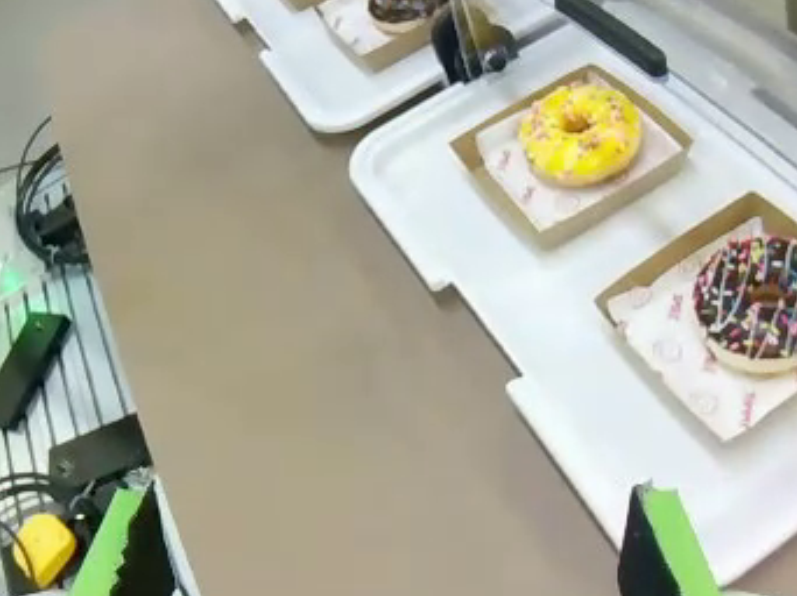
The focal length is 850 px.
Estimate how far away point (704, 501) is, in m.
0.45
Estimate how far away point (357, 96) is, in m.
0.78
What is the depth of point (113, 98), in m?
0.95
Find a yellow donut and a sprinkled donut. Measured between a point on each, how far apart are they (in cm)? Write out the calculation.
Yellow donut: at (579, 131), depth ≈ 64.3 cm
Sprinkled donut: at (765, 299), depth ≈ 47.4 cm
Difference across the image ≈ 14.7 cm
Depth difference = 64.3 − 47.4 = 16.9 cm
Total distance = √(difference across the image² + depth difference²) = √(14.7² + 16.9²) = 22.4 cm
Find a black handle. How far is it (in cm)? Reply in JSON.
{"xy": [583, 10], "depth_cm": 43.9}
